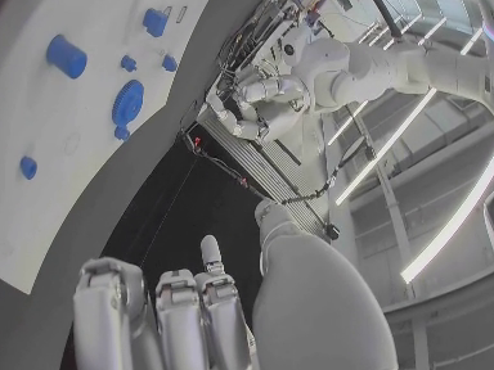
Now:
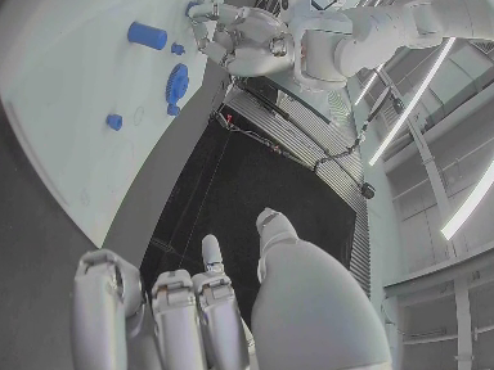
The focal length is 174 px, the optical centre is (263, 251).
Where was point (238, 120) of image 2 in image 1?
[207, 144]
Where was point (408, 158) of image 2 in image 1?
[373, 200]
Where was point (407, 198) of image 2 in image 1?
[369, 237]
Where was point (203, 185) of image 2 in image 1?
[163, 208]
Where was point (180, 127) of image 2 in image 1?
[136, 150]
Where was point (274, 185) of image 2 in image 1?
[238, 218]
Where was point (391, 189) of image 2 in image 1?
[355, 227]
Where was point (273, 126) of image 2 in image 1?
[244, 156]
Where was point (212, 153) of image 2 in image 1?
[177, 175]
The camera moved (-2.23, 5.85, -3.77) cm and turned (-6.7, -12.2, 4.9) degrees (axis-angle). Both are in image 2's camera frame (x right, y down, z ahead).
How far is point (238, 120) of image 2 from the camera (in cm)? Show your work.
In image 1: (207, 144)
Lens distortion: too large to triangulate
Estimated depth ~ 114.1 cm
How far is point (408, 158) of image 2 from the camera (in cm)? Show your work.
In image 1: (373, 200)
Lens distortion: too large to triangulate
Estimated depth ~ 241.3 cm
